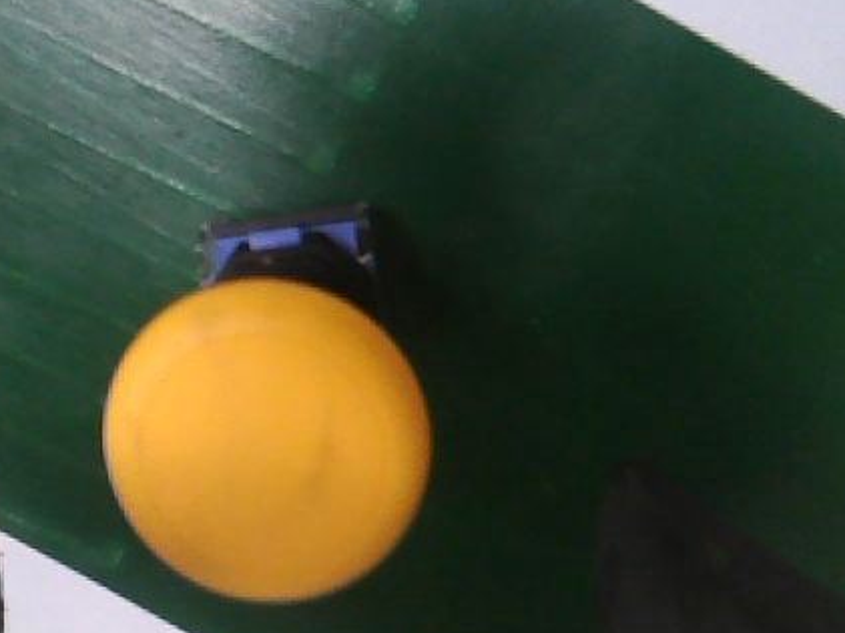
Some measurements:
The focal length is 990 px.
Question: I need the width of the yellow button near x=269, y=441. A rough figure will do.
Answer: 0.04 m

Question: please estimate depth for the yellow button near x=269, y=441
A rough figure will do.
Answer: 0.11 m

